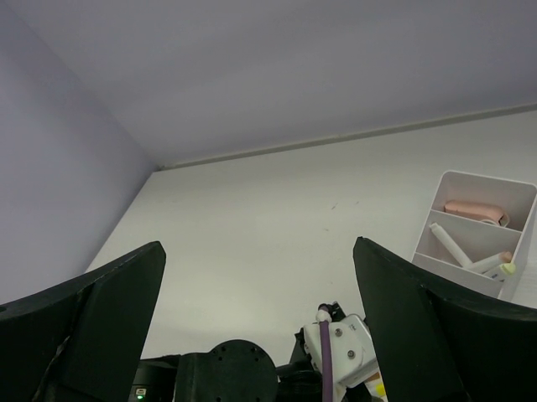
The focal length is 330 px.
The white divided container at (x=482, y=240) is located 32.7 centimeters from the end effector's fingertips.
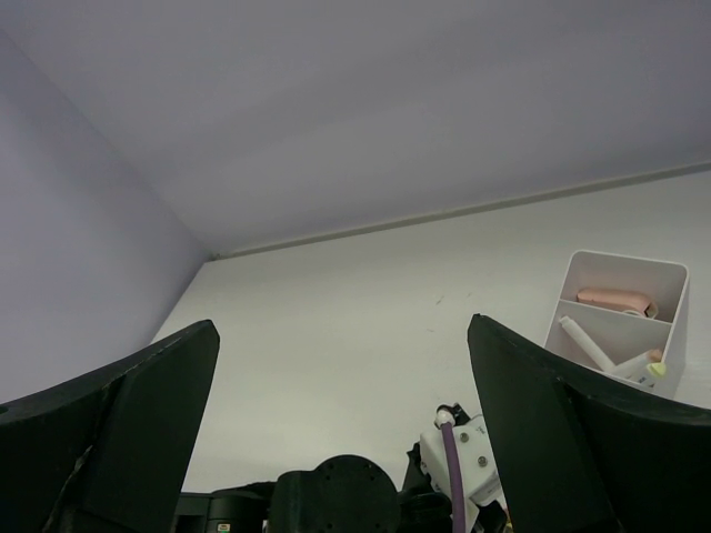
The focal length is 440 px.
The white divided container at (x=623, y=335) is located 34.3 centimeters from the end effector's fingertips.
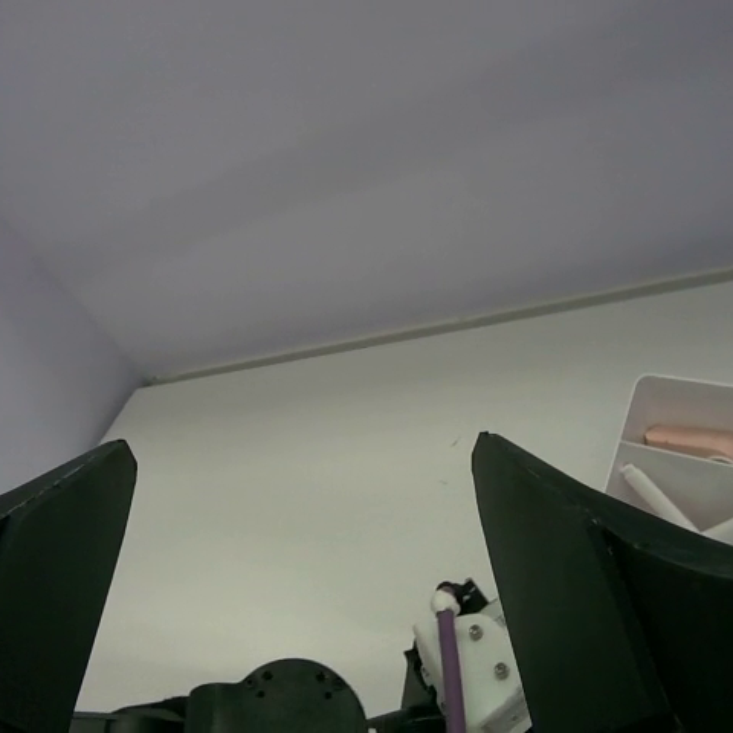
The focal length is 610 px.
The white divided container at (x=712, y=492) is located 35.8 centimeters from the end effector's fingertips.
